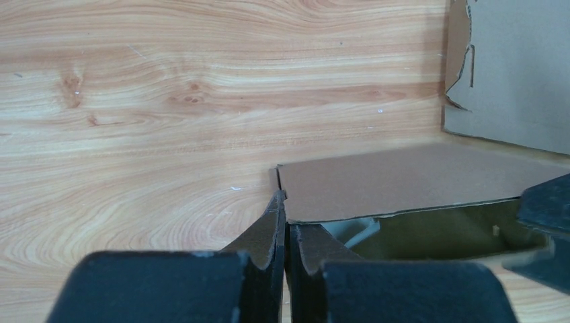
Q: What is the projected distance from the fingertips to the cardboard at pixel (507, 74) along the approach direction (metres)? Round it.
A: 0.13 m.
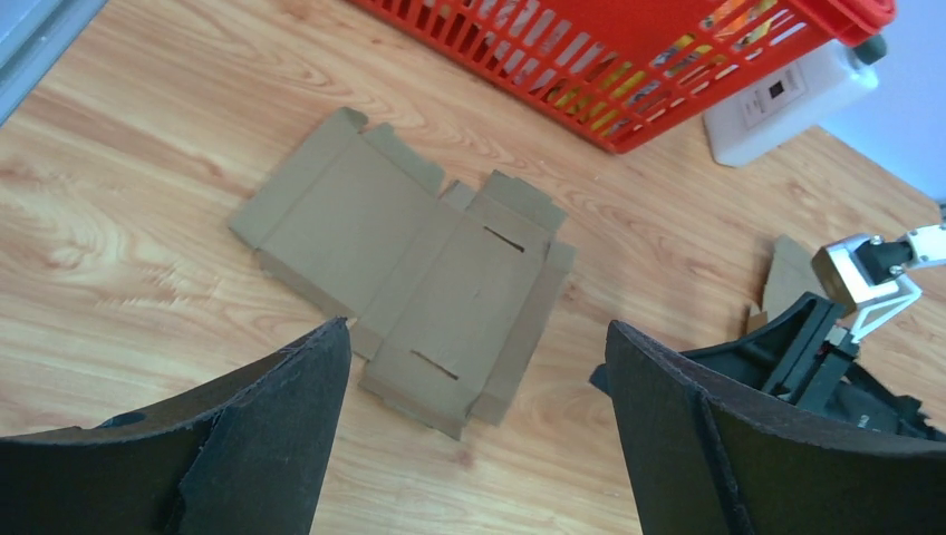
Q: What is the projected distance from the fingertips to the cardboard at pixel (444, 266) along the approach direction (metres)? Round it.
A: 0.17 m.
